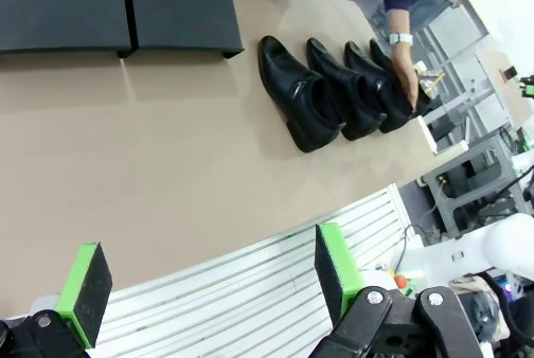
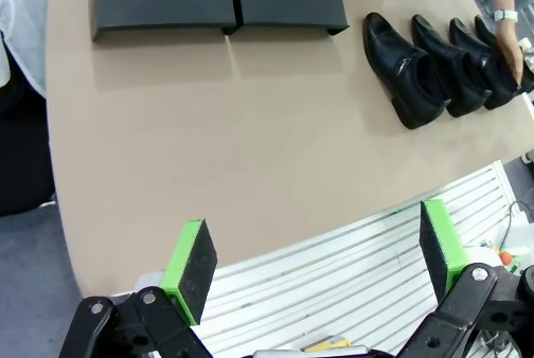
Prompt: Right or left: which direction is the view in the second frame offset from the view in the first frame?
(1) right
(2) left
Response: 2

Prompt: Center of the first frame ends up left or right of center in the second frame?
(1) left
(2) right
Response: 2

